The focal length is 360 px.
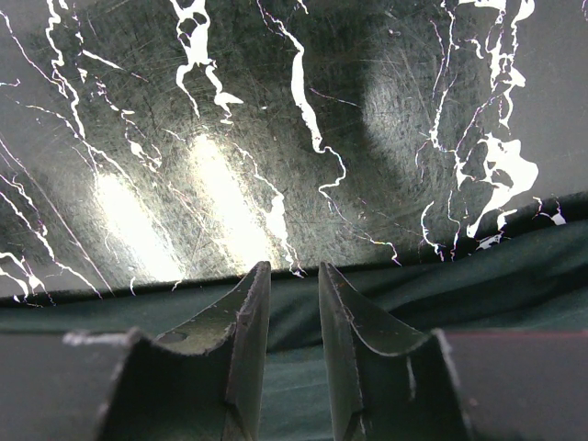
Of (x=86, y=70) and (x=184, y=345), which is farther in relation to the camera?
(x=86, y=70)

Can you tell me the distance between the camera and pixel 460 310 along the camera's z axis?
8.56 inches

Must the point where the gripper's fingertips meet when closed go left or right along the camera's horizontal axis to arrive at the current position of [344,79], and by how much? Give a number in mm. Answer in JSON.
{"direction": "right", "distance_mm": 24}

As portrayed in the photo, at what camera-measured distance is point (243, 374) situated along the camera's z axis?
85 millimetres

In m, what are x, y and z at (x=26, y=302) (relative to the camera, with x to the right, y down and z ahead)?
(-0.190, 0.055, 0.249)

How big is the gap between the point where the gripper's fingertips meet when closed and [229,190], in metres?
0.07

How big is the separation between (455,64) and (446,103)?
0.67 inches

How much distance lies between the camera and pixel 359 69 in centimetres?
16.6

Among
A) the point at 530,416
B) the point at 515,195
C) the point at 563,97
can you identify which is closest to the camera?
the point at 530,416

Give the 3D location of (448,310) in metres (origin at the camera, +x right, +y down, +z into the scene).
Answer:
(0.092, 0.053, 0.218)

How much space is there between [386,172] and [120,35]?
14.4 cm

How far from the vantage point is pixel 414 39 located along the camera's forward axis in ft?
0.52

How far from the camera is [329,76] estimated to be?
6.64 inches

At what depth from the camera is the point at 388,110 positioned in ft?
0.57

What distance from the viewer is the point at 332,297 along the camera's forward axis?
0.11 metres

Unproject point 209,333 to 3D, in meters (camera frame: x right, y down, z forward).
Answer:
(-0.019, 0.024, 0.078)

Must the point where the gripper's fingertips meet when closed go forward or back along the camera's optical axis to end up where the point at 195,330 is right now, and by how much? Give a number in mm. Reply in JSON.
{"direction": "back", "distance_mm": 68}

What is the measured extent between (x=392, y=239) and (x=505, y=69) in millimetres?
100

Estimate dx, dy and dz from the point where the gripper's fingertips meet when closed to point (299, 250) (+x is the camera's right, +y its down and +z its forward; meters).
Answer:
(0.003, -0.004, 0.066)

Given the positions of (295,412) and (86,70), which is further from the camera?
(295,412)

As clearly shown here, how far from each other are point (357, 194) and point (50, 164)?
0.17m

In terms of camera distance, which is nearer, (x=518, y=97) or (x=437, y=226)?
(x=518, y=97)

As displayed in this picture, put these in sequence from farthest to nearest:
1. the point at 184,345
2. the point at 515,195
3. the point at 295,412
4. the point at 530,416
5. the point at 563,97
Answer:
1. the point at 295,412
2. the point at 515,195
3. the point at 563,97
4. the point at 184,345
5. the point at 530,416

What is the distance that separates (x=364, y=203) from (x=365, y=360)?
148mm

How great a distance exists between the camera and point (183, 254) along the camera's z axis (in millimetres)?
221

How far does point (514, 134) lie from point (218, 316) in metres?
0.17

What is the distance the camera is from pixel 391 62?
164 millimetres
